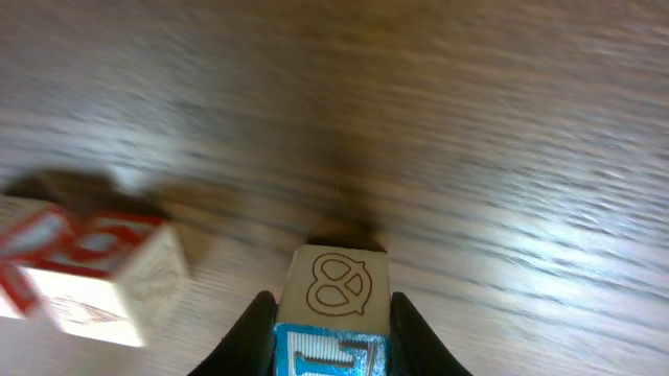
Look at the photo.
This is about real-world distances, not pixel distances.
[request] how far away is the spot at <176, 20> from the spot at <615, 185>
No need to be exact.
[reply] about 12 cm
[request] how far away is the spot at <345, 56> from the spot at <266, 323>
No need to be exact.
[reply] about 6 cm
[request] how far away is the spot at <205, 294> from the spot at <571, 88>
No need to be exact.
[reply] about 14 cm
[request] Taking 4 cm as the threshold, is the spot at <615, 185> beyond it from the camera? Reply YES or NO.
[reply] YES
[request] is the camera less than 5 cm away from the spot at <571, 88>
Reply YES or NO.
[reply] NO
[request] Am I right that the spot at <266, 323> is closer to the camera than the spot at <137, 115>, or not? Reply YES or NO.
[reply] YES
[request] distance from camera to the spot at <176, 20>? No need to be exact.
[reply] about 8 cm
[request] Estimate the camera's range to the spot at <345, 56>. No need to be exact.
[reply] about 8 cm
